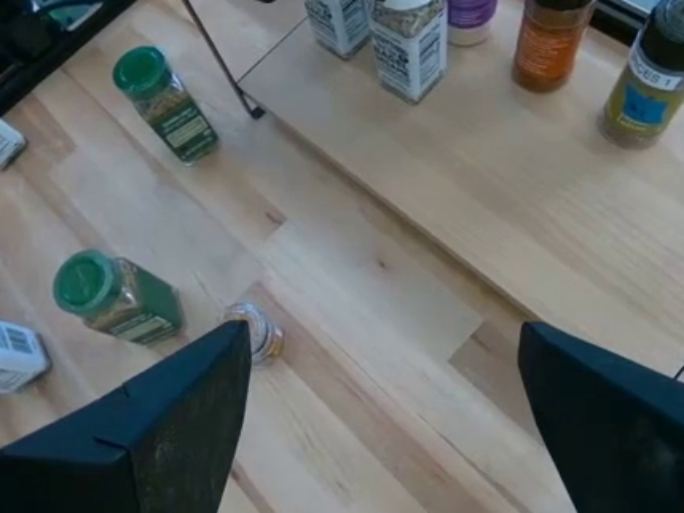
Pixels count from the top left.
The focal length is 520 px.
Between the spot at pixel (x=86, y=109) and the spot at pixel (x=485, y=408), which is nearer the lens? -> spot at pixel (x=485, y=408)
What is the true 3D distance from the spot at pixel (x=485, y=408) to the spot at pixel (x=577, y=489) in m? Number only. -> 0.302
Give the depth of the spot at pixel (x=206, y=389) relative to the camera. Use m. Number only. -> 0.080
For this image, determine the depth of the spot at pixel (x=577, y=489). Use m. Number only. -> 0.086
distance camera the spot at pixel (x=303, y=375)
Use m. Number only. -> 0.403
